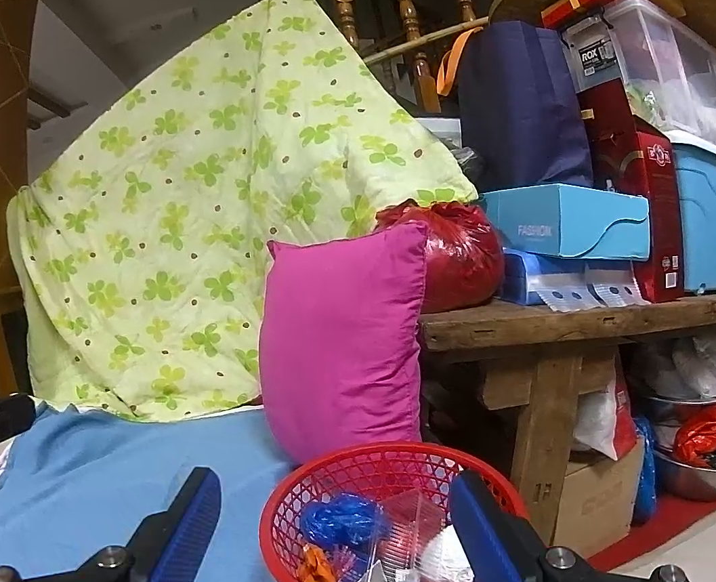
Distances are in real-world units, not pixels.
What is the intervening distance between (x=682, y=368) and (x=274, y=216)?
46.04 inches

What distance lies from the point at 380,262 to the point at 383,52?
3.968 feet

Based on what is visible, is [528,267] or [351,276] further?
[528,267]

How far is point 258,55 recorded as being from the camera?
4.123 feet

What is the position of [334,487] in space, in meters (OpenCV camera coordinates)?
(-0.024, 0.215, 0.422)

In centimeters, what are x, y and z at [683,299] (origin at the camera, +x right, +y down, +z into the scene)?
(64.6, -1.6, 64.0)

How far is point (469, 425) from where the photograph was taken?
41.15 inches

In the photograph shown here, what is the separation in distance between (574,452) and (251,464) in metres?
0.650

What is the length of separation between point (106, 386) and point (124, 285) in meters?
0.324

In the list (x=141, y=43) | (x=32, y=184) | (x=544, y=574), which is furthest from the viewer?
(x=141, y=43)

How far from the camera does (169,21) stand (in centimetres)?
271.1

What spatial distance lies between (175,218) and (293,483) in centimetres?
106.4

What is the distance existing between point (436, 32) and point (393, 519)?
5.321 feet

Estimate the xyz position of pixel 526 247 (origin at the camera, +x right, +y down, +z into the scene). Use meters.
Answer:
(0.276, -0.078, 0.645)

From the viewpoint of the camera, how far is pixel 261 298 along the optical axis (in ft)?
3.795

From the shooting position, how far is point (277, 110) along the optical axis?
1047mm

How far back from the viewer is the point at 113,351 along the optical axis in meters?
1.056

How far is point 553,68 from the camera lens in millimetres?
648

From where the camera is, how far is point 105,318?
112.0cm

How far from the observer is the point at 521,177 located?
2.270 ft

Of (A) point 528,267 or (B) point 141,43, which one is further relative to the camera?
(B) point 141,43

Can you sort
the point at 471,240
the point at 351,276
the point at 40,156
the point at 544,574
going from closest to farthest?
1. the point at 544,574
2. the point at 351,276
3. the point at 471,240
4. the point at 40,156

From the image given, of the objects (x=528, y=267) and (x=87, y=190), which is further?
(x=87, y=190)
